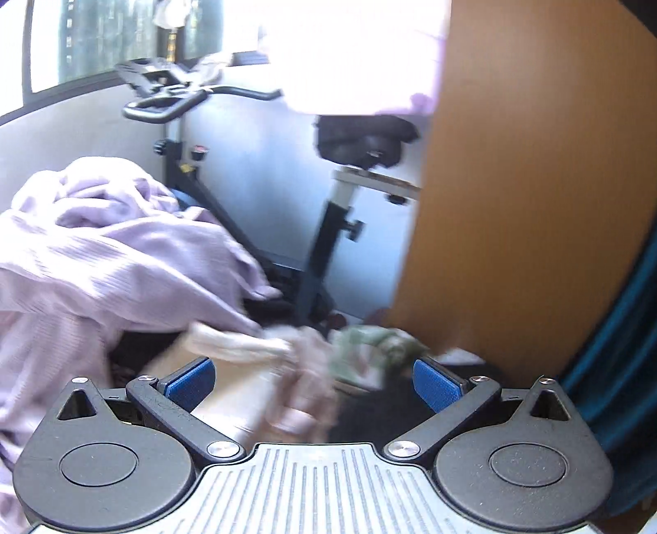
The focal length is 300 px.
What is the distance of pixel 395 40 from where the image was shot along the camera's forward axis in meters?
0.368

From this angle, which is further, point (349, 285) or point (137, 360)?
point (349, 285)

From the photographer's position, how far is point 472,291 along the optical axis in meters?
0.376

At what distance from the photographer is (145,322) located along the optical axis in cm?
22.7

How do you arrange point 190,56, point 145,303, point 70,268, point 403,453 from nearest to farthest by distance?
point 403,453 < point 70,268 < point 145,303 < point 190,56

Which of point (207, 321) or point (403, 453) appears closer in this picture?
point (403, 453)

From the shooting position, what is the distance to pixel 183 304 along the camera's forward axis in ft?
0.811

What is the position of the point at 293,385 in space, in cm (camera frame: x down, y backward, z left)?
(9.3, -28.1, 1.9)

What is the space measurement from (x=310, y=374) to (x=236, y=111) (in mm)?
851

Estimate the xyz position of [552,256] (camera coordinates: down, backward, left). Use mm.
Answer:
(-36, -300, -298)

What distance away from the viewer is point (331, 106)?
49.7 cm

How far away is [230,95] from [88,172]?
70.2cm

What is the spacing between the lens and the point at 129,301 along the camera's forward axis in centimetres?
21.0

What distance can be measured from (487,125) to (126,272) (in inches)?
14.95

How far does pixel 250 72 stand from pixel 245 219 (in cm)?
49.7

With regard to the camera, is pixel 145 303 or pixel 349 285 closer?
pixel 145 303

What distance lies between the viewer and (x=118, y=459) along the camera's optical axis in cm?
4.3

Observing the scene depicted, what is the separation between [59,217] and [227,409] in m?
0.243

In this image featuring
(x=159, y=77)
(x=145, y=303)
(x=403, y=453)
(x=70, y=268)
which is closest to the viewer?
(x=403, y=453)

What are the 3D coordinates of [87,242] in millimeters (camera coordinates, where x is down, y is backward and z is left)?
(-35, -203, 186)

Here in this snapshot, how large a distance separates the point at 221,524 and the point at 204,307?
237 mm

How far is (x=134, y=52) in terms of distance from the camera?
29.30 inches

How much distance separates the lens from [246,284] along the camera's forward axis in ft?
1.170
